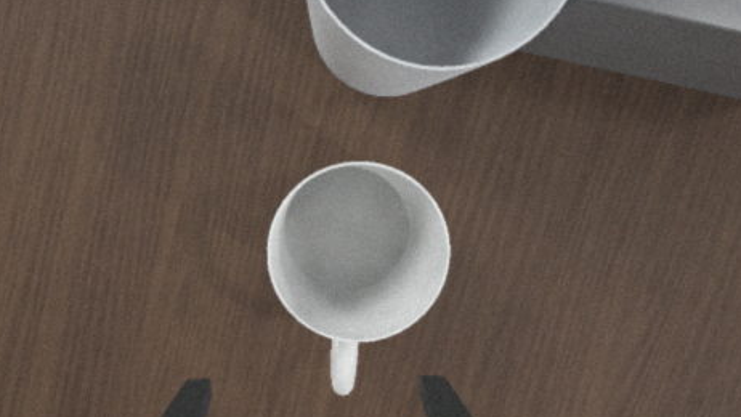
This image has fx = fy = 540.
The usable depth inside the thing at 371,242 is 8.3 centimeters.
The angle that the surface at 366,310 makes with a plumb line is 2°.
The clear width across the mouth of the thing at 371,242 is 8.1 centimeters.
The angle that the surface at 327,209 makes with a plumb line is 90°.
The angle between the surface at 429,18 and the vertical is 90°.
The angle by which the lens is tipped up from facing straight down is 8°.
